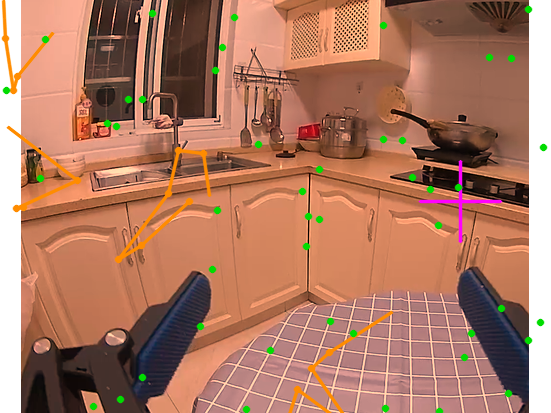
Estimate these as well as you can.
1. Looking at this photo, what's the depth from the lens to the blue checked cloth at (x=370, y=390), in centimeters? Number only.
32.7
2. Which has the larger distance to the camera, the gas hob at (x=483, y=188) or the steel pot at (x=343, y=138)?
steel pot
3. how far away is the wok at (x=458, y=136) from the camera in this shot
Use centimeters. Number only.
103.5
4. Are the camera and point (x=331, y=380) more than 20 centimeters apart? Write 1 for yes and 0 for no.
1
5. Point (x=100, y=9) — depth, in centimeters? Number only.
120.8
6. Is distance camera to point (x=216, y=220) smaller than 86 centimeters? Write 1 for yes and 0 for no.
0
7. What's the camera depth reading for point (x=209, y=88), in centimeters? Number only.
172.0
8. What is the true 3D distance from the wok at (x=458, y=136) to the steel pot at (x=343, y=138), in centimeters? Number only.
70.7
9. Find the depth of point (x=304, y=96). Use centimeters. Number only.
202.1
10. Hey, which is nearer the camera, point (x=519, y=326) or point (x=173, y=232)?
point (x=519, y=326)
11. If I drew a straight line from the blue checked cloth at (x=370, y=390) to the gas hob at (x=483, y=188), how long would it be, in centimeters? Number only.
90.6
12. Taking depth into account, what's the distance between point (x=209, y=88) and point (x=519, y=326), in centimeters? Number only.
187.8
